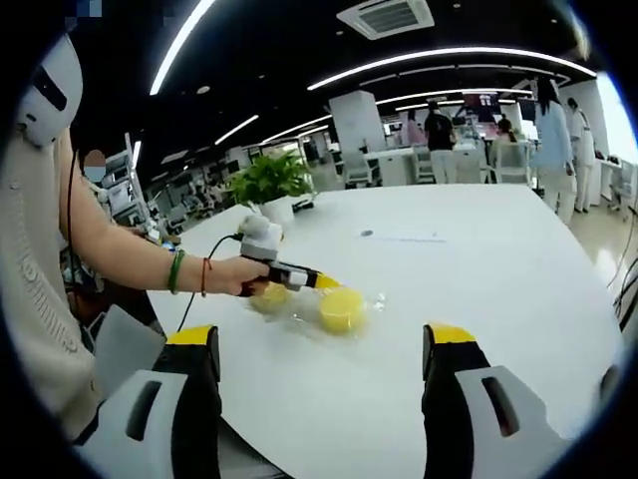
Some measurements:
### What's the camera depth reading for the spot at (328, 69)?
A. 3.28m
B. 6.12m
A

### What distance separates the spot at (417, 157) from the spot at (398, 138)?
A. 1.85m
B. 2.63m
B

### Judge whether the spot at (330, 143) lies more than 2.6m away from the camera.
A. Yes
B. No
A

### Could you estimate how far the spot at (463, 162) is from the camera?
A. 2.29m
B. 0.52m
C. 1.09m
A

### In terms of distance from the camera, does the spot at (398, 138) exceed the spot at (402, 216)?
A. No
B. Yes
B

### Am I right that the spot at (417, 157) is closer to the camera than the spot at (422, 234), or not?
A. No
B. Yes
A

